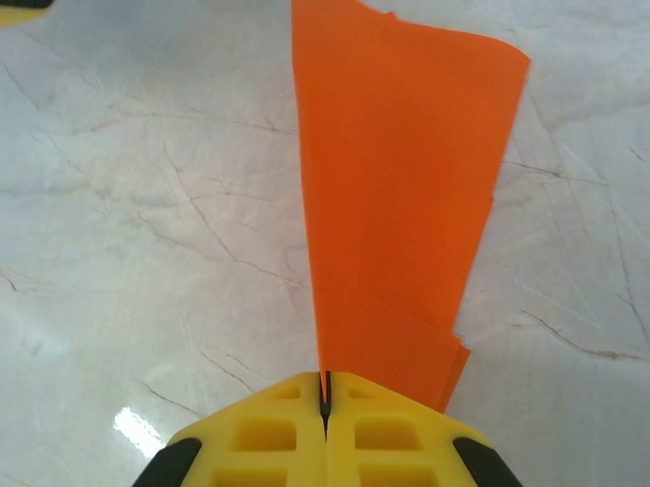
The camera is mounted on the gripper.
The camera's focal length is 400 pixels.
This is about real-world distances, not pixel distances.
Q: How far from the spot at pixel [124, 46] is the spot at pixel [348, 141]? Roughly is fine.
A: Roughly 0.12 meters
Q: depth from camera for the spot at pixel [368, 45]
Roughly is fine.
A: Roughly 0.15 meters
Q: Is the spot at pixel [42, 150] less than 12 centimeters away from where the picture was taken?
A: No
